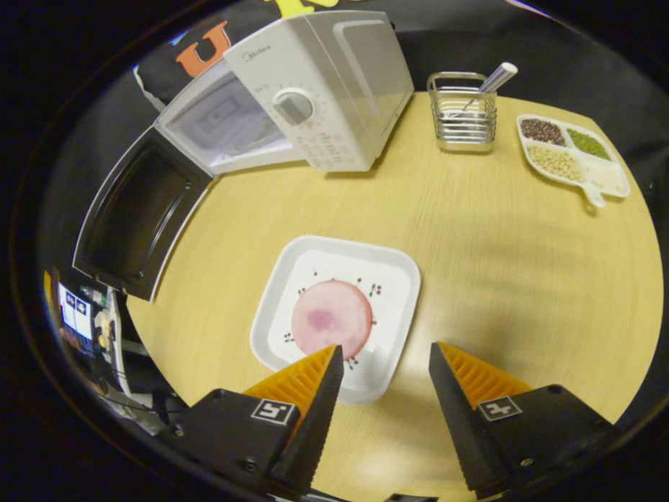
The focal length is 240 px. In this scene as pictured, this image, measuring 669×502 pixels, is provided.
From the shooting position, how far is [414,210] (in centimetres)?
21.2

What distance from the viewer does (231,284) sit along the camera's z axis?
279 mm

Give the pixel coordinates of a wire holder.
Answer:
(464, 113)

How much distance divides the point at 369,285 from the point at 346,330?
4.8 centimetres

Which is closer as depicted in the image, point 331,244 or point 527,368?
point 527,368

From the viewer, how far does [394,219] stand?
217 millimetres

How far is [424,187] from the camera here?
21.9cm

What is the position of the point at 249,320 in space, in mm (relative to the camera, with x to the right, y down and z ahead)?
(-99, 87, 240)

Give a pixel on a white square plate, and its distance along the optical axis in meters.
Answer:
(391,309), 0.174 meters

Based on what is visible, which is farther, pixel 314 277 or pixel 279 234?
pixel 279 234

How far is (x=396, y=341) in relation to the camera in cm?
15.6

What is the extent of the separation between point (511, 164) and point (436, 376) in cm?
25.2

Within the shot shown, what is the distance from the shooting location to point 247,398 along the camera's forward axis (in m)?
0.073

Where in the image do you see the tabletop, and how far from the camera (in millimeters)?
(510,260), 150 millimeters

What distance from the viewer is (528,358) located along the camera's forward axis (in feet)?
0.358

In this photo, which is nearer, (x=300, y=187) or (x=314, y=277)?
(x=314, y=277)

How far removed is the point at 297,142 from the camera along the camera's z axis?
0.723 ft

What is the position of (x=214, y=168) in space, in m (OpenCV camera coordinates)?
(-0.257, -0.193, 0.407)

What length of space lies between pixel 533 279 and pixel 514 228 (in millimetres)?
56

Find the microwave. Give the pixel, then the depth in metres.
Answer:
[317, 88], 0.142 metres

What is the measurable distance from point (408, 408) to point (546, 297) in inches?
5.98
